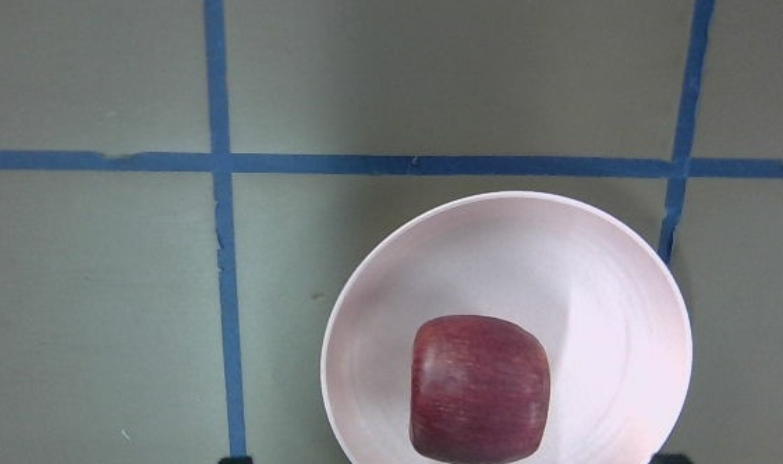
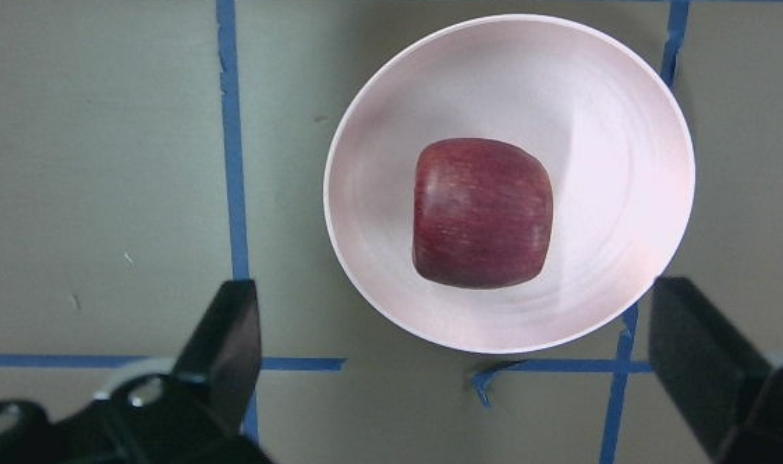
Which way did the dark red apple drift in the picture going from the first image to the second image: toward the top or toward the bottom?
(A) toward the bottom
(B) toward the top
B
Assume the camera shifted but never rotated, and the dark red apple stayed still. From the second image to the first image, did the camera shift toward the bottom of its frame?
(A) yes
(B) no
B
